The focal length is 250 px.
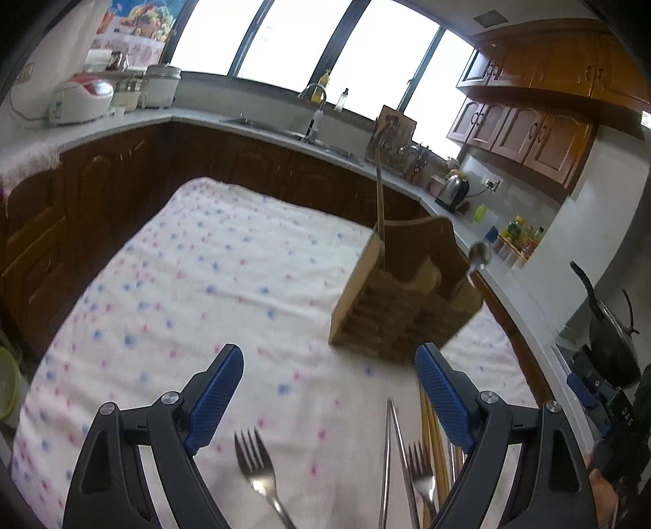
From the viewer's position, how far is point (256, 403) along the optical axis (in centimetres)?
21.9

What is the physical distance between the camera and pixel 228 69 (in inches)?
50.71

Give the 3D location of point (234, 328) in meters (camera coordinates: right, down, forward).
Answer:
(-0.103, 0.059, 0.272)

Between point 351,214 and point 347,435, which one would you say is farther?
point 351,214

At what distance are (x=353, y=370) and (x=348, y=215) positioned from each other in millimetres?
1106

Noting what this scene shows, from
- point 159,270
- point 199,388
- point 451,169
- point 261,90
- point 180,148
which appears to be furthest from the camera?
point 451,169

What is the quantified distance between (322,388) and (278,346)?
7.0 cm

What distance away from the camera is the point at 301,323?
326mm

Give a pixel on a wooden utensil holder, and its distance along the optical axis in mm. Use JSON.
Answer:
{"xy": [402, 293], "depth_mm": 268}

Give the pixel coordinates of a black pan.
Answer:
(610,338)

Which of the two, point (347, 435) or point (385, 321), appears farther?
point (385, 321)

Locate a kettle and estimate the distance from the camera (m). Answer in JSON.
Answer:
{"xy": [453, 191], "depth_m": 1.316}

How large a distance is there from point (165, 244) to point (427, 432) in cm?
42.9

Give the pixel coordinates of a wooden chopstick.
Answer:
(379, 204)

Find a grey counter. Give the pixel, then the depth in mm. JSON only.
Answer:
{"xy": [134, 122], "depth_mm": 670}

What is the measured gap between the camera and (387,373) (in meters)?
0.31

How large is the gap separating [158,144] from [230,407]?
4.237 feet

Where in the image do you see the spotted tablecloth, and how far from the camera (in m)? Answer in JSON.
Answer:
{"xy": [211, 285], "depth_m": 0.301}

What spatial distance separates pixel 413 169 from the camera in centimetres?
158.7

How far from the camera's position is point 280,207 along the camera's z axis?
0.55 metres

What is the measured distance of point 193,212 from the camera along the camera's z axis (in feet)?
1.31

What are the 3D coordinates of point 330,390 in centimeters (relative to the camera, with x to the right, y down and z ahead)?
(0.5, 12.4, 26.0)

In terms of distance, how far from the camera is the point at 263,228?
1.521ft
